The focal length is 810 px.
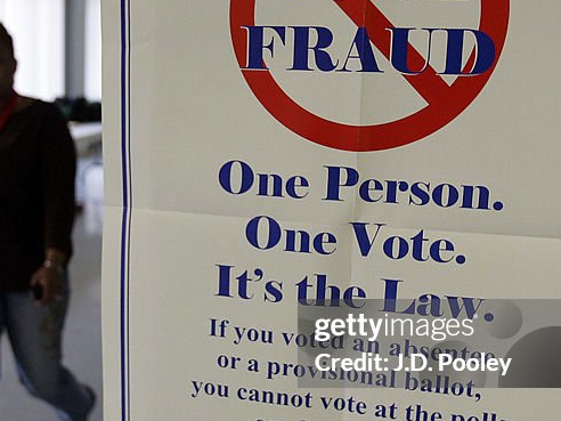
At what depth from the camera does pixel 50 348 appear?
238cm

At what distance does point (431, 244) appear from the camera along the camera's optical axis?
0.81 meters

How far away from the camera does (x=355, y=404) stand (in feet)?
2.83

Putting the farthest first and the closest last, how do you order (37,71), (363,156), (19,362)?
(37,71), (19,362), (363,156)

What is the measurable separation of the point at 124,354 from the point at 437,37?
1.54 feet

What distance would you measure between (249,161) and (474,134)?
8.5 inches

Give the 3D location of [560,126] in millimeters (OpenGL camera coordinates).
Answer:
(250, 76, -763)

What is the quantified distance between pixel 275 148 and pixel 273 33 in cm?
11

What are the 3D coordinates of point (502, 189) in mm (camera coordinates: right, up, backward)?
(204, 19, -782)

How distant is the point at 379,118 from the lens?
79cm

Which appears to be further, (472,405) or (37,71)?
(37,71)

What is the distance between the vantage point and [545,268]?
2.60ft

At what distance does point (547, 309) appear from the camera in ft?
2.62

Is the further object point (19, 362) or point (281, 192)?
point (19, 362)

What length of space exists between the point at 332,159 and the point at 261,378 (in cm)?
25

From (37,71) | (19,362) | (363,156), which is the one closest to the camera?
(363,156)

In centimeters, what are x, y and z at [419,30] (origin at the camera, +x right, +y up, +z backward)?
(13, 17, -77)

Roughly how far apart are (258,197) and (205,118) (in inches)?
3.8

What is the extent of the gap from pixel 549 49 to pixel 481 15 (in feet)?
0.22

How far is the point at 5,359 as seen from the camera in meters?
3.68

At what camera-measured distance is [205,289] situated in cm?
85

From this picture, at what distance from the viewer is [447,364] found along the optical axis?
32.7 inches
